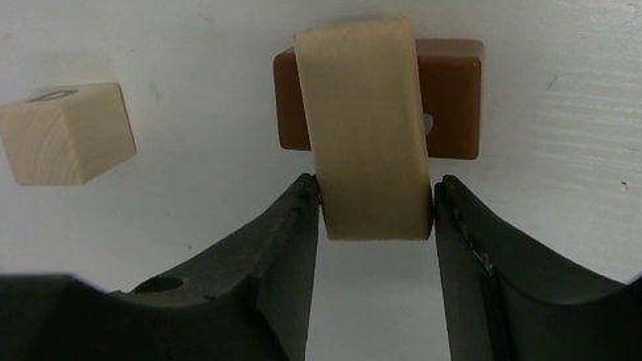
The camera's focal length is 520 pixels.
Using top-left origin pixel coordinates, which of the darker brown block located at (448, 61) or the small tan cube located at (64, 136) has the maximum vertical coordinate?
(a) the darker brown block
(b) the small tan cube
(b)

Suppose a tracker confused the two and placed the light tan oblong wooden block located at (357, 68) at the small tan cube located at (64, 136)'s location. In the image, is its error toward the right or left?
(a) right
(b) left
(b)

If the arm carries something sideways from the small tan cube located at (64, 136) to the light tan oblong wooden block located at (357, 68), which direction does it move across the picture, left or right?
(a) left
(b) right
(b)

